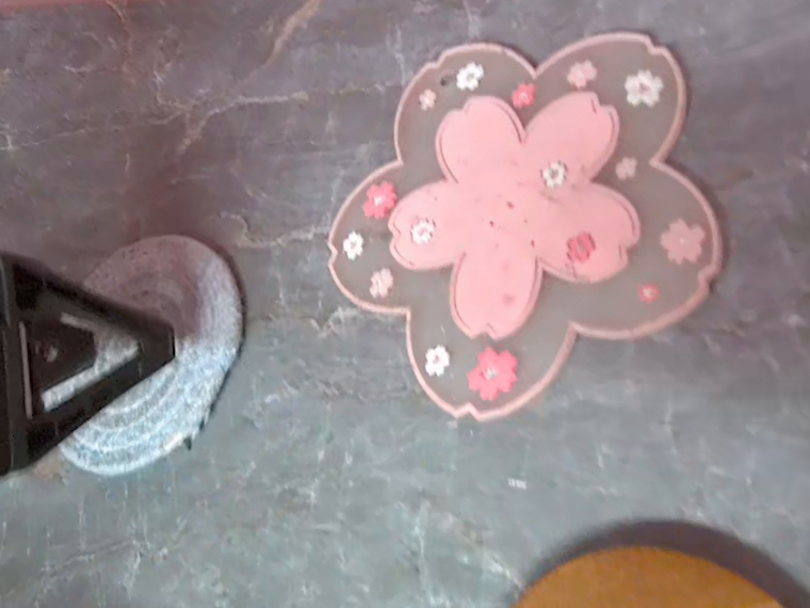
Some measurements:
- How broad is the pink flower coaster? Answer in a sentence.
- Edge to edge, the pink flower coaster spans 14.5 cm.
